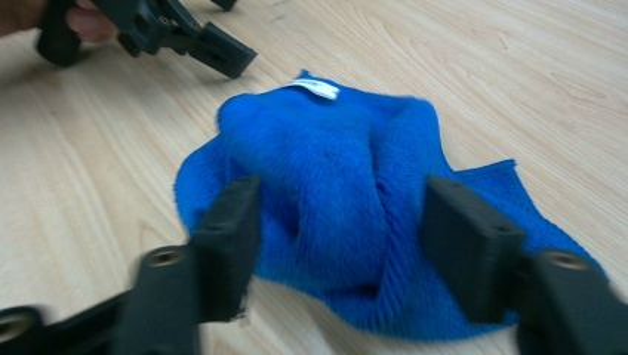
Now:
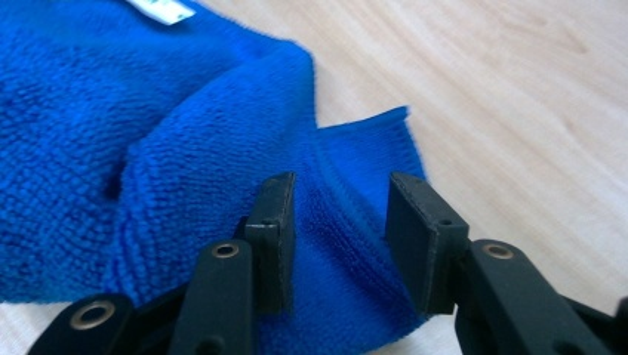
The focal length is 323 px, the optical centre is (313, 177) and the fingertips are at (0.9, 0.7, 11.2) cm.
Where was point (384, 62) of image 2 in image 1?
[483, 126]
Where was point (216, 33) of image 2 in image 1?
[349, 99]
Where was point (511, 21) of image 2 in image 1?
[577, 94]
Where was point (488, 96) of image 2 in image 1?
[571, 152]
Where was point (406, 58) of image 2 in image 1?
[499, 123]
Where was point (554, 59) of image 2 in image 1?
[619, 124]
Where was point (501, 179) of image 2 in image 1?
[597, 216]
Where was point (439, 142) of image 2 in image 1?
[540, 186]
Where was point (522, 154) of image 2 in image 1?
[610, 198]
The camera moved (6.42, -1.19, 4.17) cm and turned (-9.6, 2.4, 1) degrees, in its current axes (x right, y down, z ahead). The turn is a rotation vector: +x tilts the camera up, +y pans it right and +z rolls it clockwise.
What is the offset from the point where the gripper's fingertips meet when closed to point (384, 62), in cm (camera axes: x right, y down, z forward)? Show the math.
Same point in image 1: (483, 126)
Lens distortion: small
With the camera's turn undone = (483, 126) rotated by (9.6, -2.4, -1) degrees = (471, 67)
Parallax in x = 471 − 384 = 87 px
Pixels from centre = 471 − 313 = 158 px
Depth = (focal length × move right − pixels from centre × move ahead) ÷ parallax = (323 × 6.42 − 158 × 4.17) ÷ 87 = (2073.66 − 658.86) ÷ 87 = 1414.8 ÷ 87 = 16.3 cm
Right of the camera = (x − centre x) × depth ÷ focal length = (384 − 313) × 16.3 ÷ 323 = 3.6 cm
Down from the camera = (y − centre y) × depth ÷ focal length = (62 − 177) × 16.3 ÷ 323 = -5.8 cm
From the fingertips = (right, down, depth) − fingertips = (3.6, -5.8, 16.3) − (0.9, 0.7, 11.2) = (2.7, -6.5, 5.1) cm
If I closed now, would that point be between the fingertips? no
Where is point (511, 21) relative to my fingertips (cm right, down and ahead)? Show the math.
Same point in image 1: (577, 94)
Lens distortion: small
With the camera's turn undone = (577, 94) rotated by (9.6, -2.4, -1) degrees = (568, 32)
Parallax in x = 568 − 511 = 57 px
Pixels from centre = 568 − 313 = 255 px
Depth = (focal length × move right − pixels from centre × move ahead) ÷ parallax = (323 × 6.42 − 255 × 4.17) ÷ 57 = (2073.66 − 1063.35) ÷ 57 = 1010.31 ÷ 57 = 17.7 cm
Right of the camera ≈ 11.0 cm
Down from the camera ≈ -8.6 cm
From the fingertips = (right, down, depth) − fingertips = (11.0, -8.6, 17.7) − (0.9, 0.7, 11.2) = (10.1, -9.3, 6.5) cm
If I closed now, would that point be between the fingertips? no
